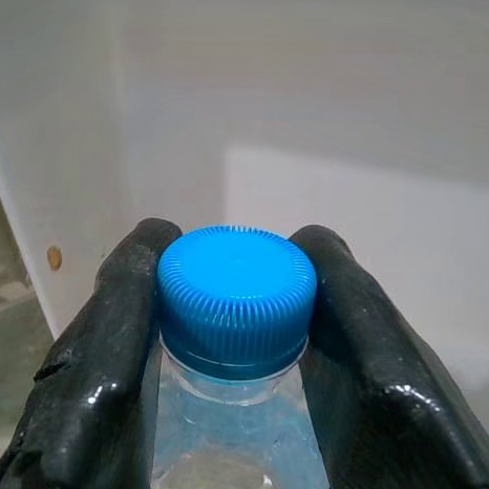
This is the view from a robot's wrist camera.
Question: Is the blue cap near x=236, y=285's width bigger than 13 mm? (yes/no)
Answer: yes

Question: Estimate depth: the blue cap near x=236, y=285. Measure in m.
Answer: 0.074

